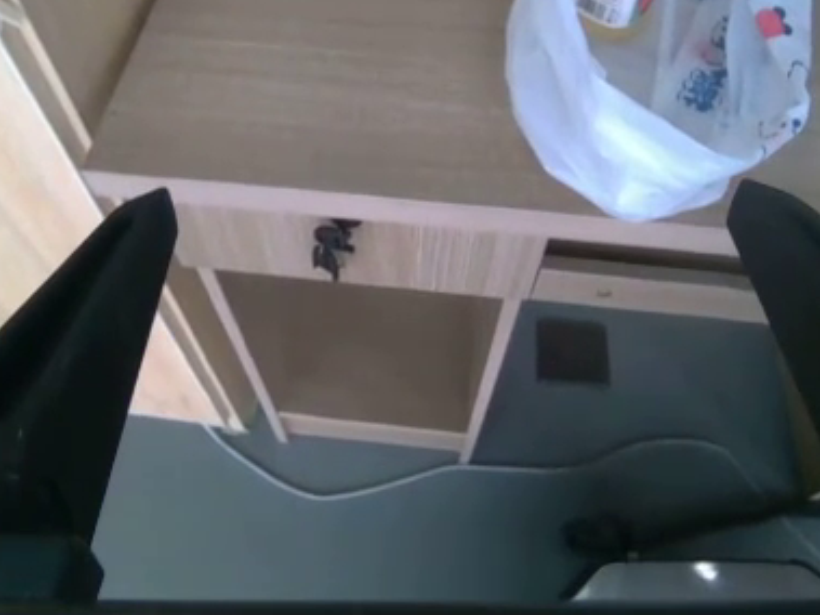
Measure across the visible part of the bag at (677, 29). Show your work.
Real size ~ 20.2 cm
Opposite edges: (509, 29), (810, 29)
Size in the image = 810 - 509 = 301 px
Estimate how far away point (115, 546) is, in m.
1.044
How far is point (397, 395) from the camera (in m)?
1.039
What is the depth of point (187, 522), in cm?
105.9
